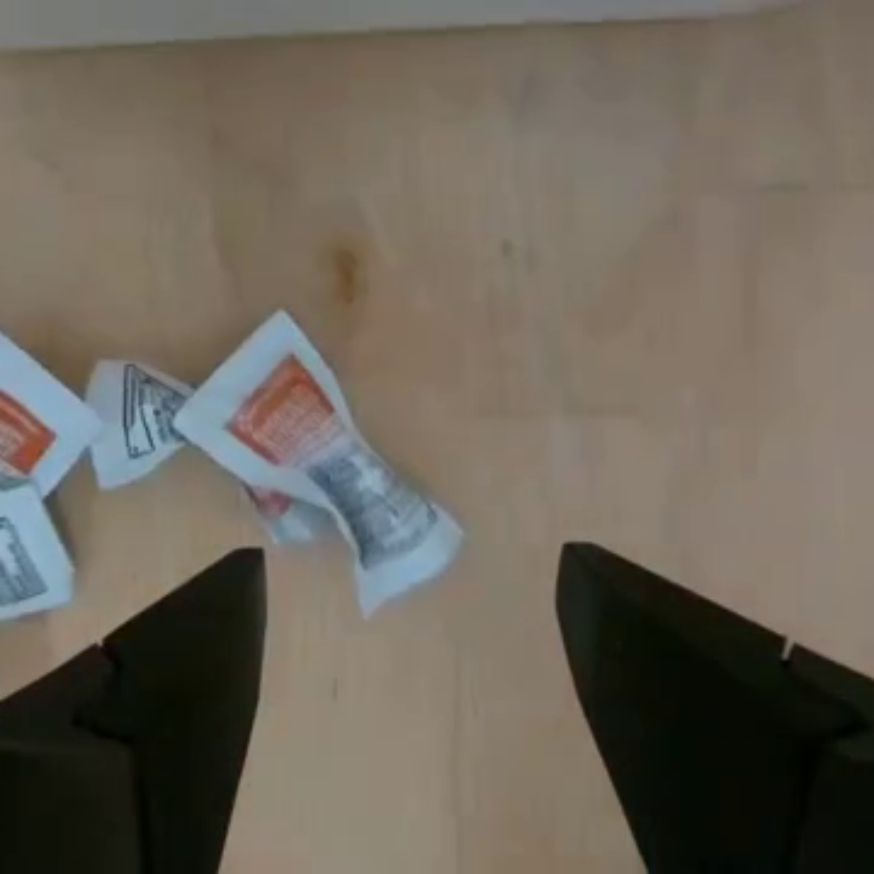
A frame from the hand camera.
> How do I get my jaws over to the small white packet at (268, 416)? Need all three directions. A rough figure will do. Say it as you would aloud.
Two centimetres left; one centimetre up; five centimetres forward.
